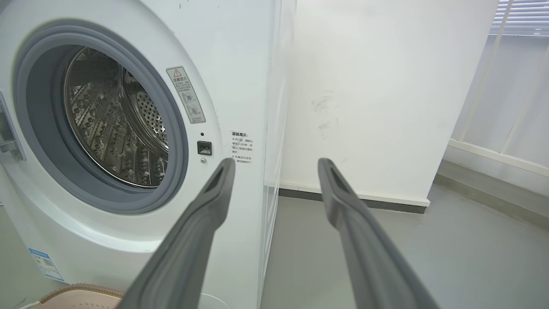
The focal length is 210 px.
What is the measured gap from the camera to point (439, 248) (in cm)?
79.0

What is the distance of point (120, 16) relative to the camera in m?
0.27

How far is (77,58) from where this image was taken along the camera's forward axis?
408mm

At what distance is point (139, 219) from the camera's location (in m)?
0.42

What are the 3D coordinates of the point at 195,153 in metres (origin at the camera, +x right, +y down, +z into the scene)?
(-0.127, 0.002, 0.344)

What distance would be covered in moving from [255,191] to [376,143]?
0.73 metres

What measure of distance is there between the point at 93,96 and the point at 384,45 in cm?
96.7

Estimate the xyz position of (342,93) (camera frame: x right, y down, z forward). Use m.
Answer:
(0.276, -0.236, 0.838)

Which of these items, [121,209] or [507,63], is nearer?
[121,209]

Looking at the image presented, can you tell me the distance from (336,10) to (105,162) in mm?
866

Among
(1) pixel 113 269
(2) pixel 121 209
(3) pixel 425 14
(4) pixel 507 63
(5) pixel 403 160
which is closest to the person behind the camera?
(2) pixel 121 209

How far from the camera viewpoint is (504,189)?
110.3cm

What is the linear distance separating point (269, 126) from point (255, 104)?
45mm

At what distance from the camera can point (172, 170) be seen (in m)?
0.36

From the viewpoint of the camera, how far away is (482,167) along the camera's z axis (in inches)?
49.12

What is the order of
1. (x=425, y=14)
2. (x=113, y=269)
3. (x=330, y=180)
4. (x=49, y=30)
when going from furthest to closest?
(x=425, y=14) > (x=113, y=269) > (x=49, y=30) > (x=330, y=180)

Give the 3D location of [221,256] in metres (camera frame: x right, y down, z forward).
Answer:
(-0.099, 0.201, 0.404)

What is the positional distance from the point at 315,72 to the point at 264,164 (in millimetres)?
634

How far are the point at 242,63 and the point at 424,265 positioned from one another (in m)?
0.89

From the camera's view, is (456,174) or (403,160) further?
(456,174)

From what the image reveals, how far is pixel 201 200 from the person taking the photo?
83 mm

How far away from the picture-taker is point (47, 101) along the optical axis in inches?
15.66

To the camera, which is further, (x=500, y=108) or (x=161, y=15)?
(x=500, y=108)
